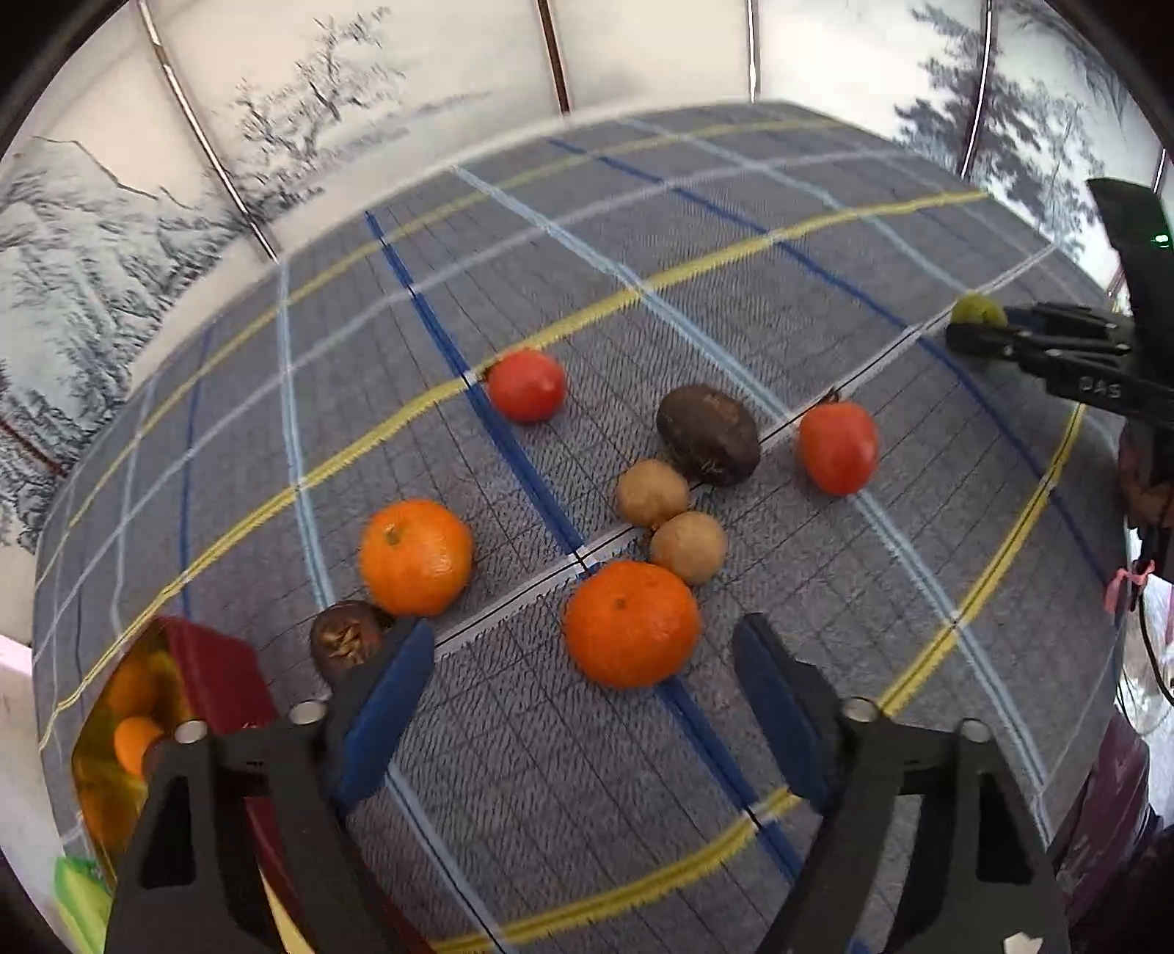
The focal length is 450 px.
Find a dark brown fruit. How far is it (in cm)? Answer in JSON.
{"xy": [706, 428], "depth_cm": 14.3}
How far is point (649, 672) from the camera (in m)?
0.116
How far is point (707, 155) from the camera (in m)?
0.314
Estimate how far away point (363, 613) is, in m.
0.142
